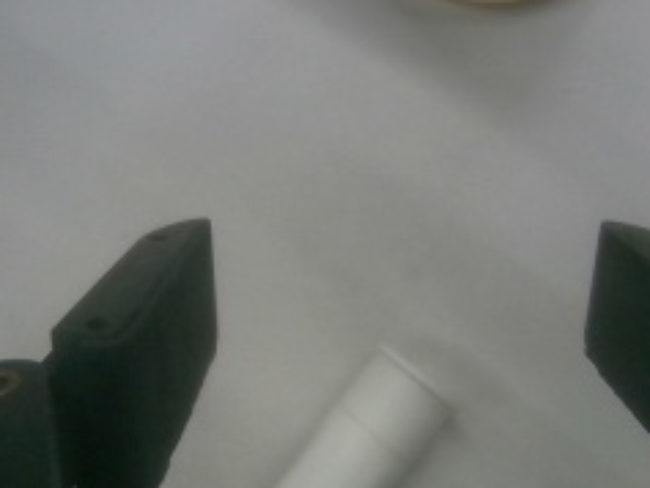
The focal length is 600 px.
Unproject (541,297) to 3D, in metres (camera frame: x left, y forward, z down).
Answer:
(-0.062, 0.170, 0.015)

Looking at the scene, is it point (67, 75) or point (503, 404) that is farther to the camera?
point (67, 75)

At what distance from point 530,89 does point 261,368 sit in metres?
0.12

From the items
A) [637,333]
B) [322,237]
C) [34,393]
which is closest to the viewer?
[34,393]

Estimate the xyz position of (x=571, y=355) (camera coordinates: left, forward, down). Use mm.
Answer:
(-69, 164, 31)

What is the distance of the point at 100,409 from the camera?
6.8cm

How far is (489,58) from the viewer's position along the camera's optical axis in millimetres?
194

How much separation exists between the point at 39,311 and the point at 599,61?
19.6 cm

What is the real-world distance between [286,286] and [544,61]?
112mm

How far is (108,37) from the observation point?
0.22 metres

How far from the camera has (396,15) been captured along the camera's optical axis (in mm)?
204

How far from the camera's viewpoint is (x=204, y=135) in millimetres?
200

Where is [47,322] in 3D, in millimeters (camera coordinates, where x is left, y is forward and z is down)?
(85, 188, 24)

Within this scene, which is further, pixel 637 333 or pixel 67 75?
pixel 67 75

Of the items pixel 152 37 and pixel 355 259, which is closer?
pixel 355 259

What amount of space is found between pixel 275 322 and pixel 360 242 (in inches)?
1.37

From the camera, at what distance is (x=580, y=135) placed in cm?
18.2

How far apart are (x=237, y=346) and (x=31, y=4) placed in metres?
0.16

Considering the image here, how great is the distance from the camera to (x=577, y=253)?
17.2cm

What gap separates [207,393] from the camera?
17.5 centimetres

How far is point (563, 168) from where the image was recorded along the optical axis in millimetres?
180

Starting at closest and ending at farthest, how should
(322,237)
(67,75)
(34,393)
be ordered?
(34,393) < (322,237) < (67,75)

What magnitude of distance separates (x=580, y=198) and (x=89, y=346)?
15.3 centimetres
